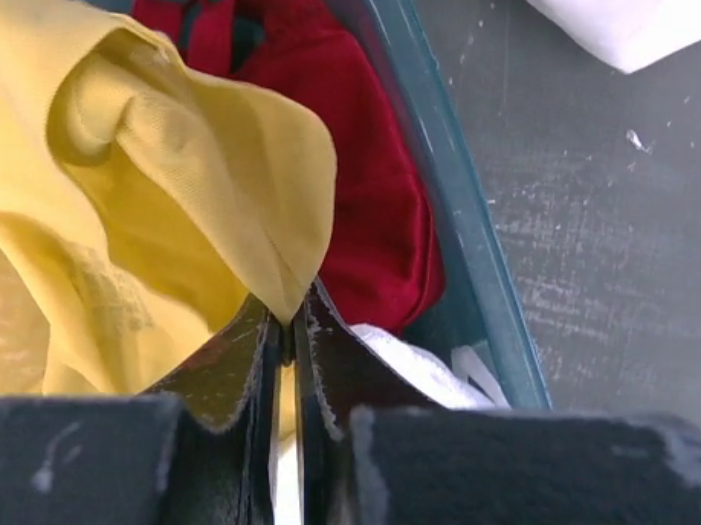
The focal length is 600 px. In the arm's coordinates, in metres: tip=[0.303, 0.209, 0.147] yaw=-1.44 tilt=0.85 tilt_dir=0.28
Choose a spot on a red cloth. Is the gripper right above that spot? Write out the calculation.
Red cloth: pixel (382, 272)
Where the gripper would land: (325, 250)
Gap right in the image ≈ 0.020 m
Gap up in the image ≈ -0.006 m
Image right, in the arm's axes = (cos(yaw), sin(yaw)) = (cos(-1.44), sin(-1.44)) = (0.130, -0.991)
Image up, in the arm's axes = (-sin(yaw), cos(yaw)) = (0.991, 0.130)
Move = gap right * image right + gap up * image up = 0.020 * (0.130, -0.991) + (-0.006) * (0.991, 0.130) = (-0.003, -0.021) m
New position = tip + move = (0.303, 0.209) + (-0.003, -0.021) = (0.300, 0.188) m
Length of the move = sqrt((-0.003)^2 + (-0.021)^2) = 0.021 m
Lined up (within 0.02 m)? 0.021 >= 0.02, so no
